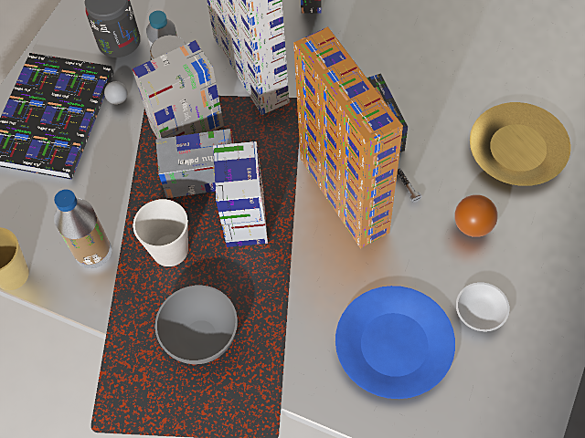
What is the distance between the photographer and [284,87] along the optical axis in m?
1.508

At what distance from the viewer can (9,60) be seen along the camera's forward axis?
2.441 meters

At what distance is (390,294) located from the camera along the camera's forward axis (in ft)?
4.463

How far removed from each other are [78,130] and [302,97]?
433mm

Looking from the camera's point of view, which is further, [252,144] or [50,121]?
[50,121]

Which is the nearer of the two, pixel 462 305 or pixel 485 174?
pixel 462 305

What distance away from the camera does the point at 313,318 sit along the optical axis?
4.472 feet

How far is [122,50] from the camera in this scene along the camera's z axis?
5.236ft

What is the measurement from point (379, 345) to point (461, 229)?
0.740 feet

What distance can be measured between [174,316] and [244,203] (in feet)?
0.684

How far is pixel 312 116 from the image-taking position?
4.315 ft

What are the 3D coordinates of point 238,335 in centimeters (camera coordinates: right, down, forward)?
(-8.3, 17.7, 135.4)

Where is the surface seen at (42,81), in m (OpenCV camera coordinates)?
(-0.442, -0.243, 1.573)

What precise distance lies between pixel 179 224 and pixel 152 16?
381mm

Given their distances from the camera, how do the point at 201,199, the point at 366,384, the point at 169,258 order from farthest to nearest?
the point at 201,199, the point at 169,258, the point at 366,384

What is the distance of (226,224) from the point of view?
53.46 inches

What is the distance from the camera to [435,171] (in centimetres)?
147.8

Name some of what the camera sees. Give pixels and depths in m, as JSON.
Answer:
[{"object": "plate", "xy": [520, 143], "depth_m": 1.492}, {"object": "book", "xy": [51, 114], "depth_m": 1.539}]
